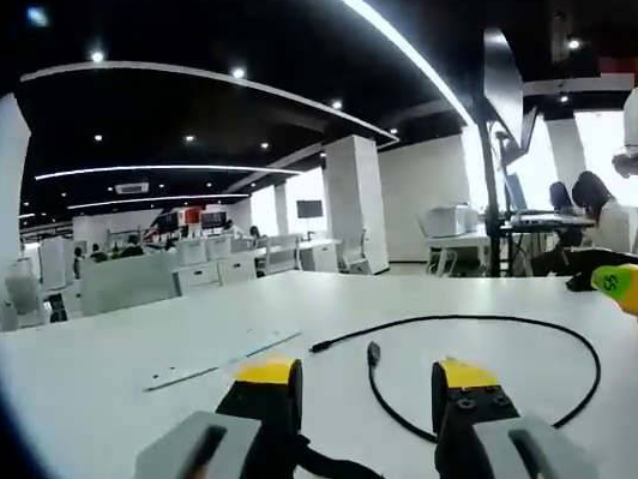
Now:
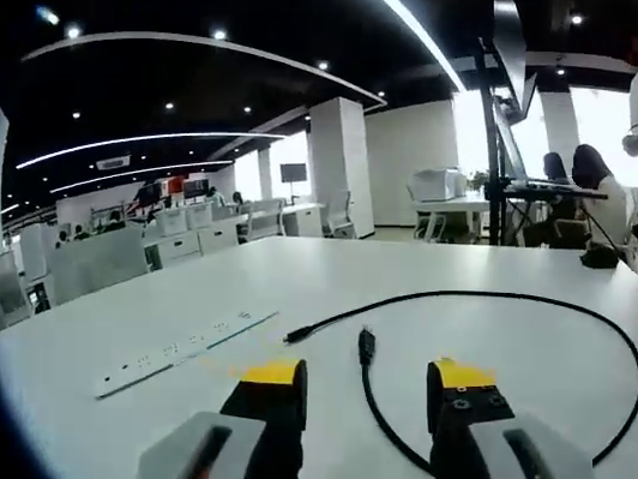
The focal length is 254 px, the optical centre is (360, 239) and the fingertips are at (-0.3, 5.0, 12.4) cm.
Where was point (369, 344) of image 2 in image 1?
[375, 352]
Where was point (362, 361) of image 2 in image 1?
[369, 365]
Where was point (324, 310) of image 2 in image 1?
[340, 330]
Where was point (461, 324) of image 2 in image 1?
[459, 343]
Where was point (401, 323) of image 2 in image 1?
[406, 340]
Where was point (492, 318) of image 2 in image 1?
[487, 338]
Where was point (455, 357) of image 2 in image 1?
[458, 358]
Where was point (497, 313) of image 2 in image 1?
[492, 334]
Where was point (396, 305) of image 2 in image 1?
[402, 326]
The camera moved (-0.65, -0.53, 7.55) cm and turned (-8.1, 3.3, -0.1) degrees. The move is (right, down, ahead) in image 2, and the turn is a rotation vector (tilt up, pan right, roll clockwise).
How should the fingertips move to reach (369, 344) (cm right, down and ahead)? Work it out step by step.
In image 1: (375, 352)
Lens distortion: too large to triangulate
Depth by eye ≈ 23.7 cm
Right of the camera ≈ 0.9 cm
Down from the camera ≈ 10.5 cm
From the fingertips = (right, down, depth) - fingertips = (0.9, 10.5, 23.7) - (-0.3, 5.0, 12.4) = (1.2, 5.5, 11.3) cm
Would the fingertips close on that exact spot? no
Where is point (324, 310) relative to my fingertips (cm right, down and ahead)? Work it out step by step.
In image 1: (340, 330)
Lens distortion: too large to triangulate
Depth by eye ≈ 34.4 cm
Right of the camera ≈ -5.1 cm
Down from the camera ≈ 9.9 cm
From the fingertips = (right, down, depth) - fingertips = (-5.1, 9.9, 34.4) - (-0.3, 5.0, 12.4) = (-4.8, 4.9, 22.0) cm
Would the fingertips close on that exact spot? no
